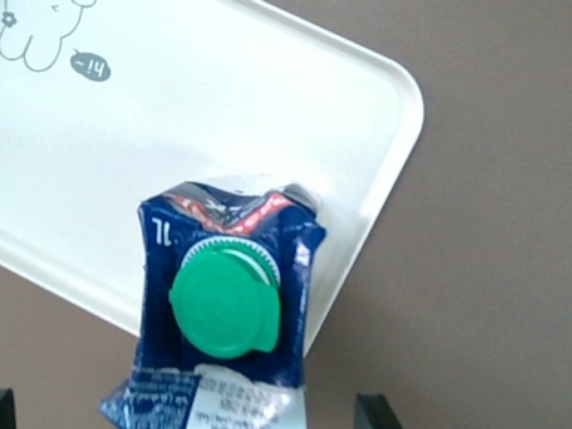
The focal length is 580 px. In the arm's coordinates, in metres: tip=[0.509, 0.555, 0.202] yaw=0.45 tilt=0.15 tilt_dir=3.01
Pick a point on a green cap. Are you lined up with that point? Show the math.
Green cap: at (227, 306)
Going straight down, the gripper lands at: (212, 361)
Offset right in the picture ≈ 0.006 m
Offset up in the picture ≈ 0.021 m
Picture right, in the arm's axes = (cos(yaw), sin(yaw)) = (cos(0.45), sin(0.45)) = (0.900, 0.435)
Picture up, in the arm's axes = (-sin(yaw), cos(yaw)) = (-0.435, 0.900)
Move = offset right × picture right + offset up × picture up = 0.006 × (0.900, 0.435) + 0.021 × (-0.435, 0.900) = (-0.004, 0.022) m
Goal = tip + move = (0.509, 0.555) + (-0.004, 0.022) = (0.505, 0.577) m
Length of the move = √((-0.004)² + 0.022²) = 0.022 m
Lined up (within 0.02 m)? 0.022 ≥ 0.02, so no
